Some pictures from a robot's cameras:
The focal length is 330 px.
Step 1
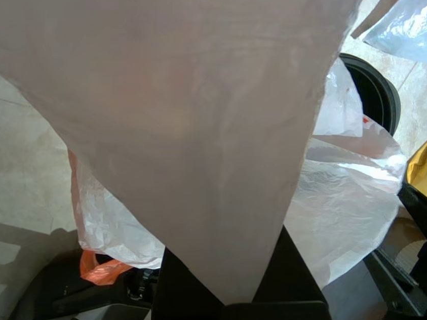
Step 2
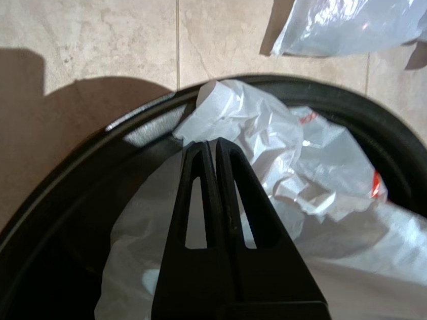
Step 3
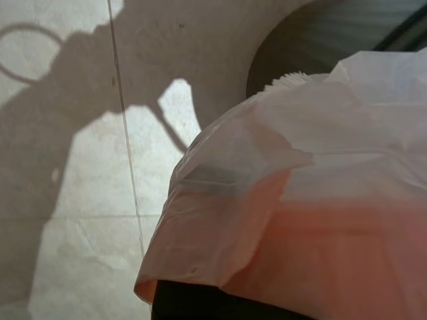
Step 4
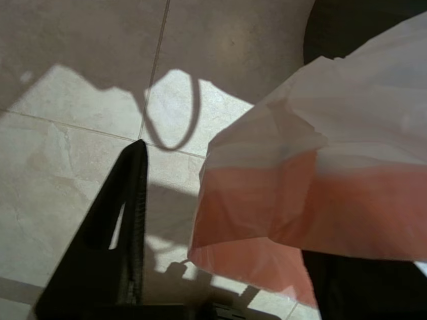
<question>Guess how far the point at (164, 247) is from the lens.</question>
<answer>roughly 47.2 cm</answer>
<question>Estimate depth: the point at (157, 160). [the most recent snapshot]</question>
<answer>roughly 40.2 cm</answer>
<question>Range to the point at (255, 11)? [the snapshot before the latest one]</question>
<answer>roughly 35.1 cm</answer>
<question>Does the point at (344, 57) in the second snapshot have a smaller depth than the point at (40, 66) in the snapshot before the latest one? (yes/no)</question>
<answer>no</answer>
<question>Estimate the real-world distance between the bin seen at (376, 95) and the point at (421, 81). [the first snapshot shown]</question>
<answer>roughly 36.6 cm</answer>
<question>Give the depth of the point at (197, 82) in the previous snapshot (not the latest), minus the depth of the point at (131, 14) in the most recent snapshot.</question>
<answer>5.9 cm</answer>
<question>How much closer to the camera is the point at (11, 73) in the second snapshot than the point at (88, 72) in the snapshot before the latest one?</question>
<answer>5.8 cm</answer>
